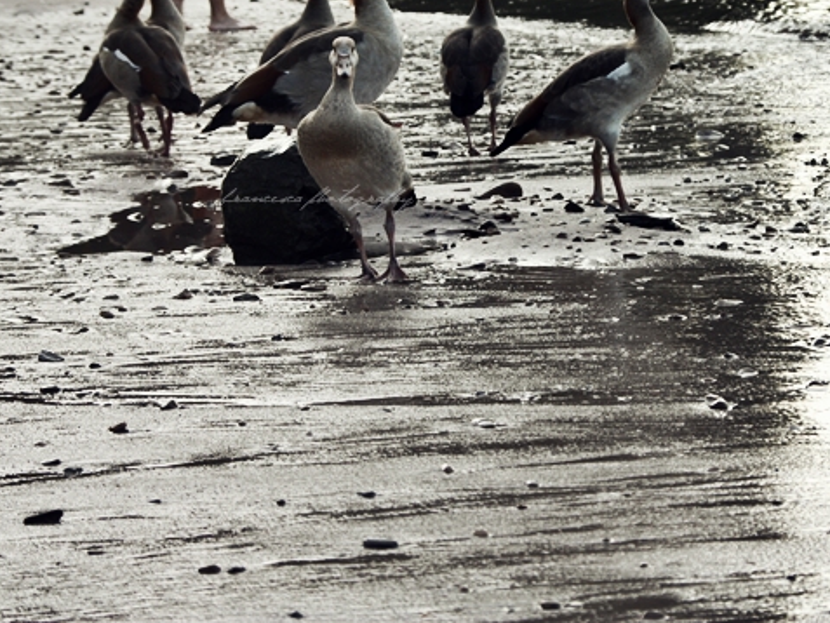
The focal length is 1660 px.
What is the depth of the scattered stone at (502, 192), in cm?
826.6
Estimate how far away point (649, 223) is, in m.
7.547
